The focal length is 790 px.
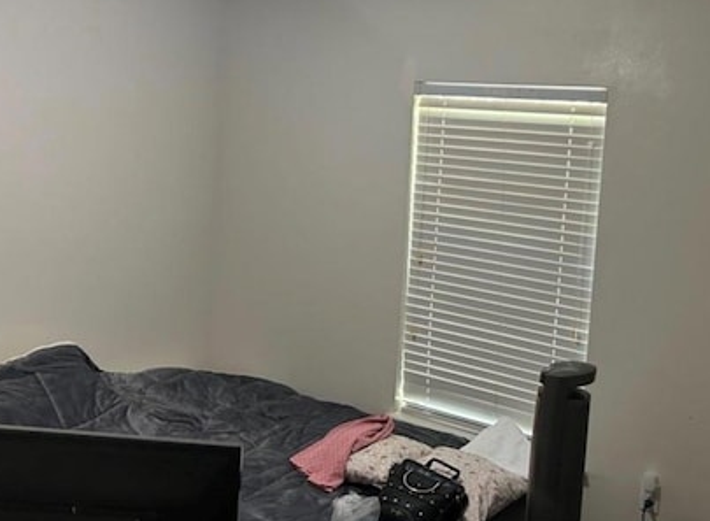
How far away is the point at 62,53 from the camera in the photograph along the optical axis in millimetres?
3426

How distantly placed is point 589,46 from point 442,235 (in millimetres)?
1013

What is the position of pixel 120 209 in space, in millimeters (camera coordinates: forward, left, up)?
(3789, 1098, 242)

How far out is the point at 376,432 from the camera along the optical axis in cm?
311

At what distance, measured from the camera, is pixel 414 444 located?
3.02 meters

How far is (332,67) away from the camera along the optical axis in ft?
12.1

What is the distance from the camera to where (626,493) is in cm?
303

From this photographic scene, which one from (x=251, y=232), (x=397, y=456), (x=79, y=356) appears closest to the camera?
(x=397, y=456)

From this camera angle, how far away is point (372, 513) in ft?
8.76

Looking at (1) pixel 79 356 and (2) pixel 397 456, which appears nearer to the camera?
(2) pixel 397 456

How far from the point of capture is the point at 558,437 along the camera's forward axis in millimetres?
2632

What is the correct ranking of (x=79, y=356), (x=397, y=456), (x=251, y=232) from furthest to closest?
(x=251, y=232), (x=79, y=356), (x=397, y=456)

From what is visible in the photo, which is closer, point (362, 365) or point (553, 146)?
point (553, 146)

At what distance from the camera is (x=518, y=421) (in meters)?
3.33

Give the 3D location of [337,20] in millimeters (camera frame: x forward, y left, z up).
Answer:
(3633, 81, 1118)

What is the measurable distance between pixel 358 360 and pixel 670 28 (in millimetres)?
1994

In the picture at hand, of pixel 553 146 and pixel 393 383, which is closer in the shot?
pixel 553 146

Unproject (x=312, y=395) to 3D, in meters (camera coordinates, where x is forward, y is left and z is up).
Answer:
(3.92, 0.20, -0.65)

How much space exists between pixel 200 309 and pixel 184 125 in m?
0.97

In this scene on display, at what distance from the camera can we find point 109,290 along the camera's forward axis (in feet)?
12.5

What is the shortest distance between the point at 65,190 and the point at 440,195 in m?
1.64

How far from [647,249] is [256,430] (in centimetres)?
173

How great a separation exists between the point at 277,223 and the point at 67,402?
129 cm
